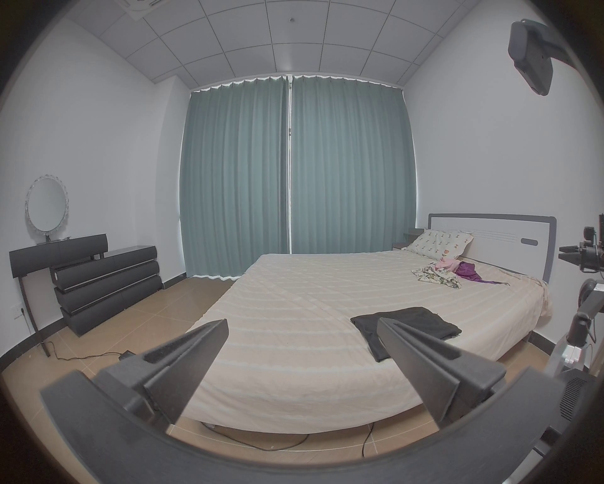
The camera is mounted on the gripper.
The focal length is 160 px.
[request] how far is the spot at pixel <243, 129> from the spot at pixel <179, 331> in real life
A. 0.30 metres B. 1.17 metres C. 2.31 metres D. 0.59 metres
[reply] C
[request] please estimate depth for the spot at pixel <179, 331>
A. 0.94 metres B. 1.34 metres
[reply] A
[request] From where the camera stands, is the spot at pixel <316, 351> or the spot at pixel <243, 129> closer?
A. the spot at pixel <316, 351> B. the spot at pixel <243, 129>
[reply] A
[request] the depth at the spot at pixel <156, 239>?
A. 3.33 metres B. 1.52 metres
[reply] B
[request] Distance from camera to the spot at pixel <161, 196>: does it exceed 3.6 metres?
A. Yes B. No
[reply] B
